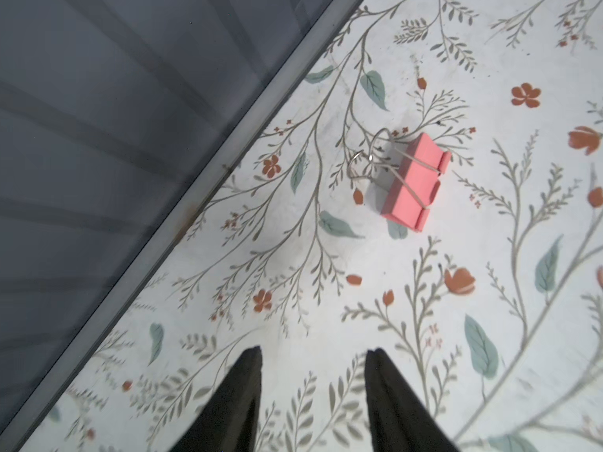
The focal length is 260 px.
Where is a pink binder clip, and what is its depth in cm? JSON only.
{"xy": [412, 192], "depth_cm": 15.5}
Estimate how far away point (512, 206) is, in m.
0.157
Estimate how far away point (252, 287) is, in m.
0.188
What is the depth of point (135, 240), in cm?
23.6
